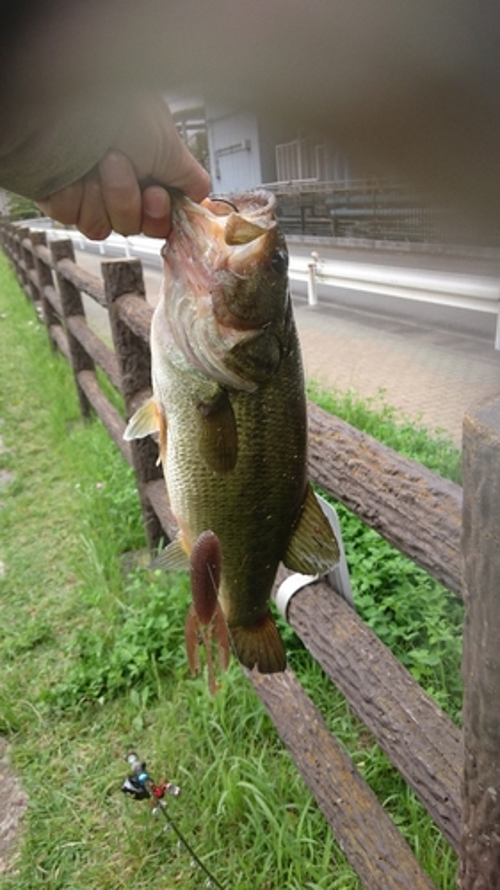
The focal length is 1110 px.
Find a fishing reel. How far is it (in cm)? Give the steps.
Location: (145, 782)
Edges: (127, 760), (177, 796)
Size in the image = √((177 - 127)² + (796 - 760)²) = 62 px
True size ≈ 10.1 cm
Depth = focal length × true size / size in the image = 1110 × 10.1 / 62 = 180.8 cm
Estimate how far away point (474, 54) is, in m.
0.696
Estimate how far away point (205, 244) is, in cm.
120.2
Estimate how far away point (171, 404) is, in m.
1.276
